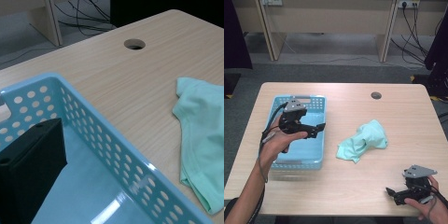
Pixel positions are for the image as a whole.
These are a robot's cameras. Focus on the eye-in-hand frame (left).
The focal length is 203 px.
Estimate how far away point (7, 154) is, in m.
0.07
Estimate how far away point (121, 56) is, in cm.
42.6
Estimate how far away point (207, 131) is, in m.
0.25
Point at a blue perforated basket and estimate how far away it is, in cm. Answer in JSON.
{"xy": [91, 126], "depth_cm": 22.5}
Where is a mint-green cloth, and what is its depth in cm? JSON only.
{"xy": [212, 126], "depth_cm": 24.9}
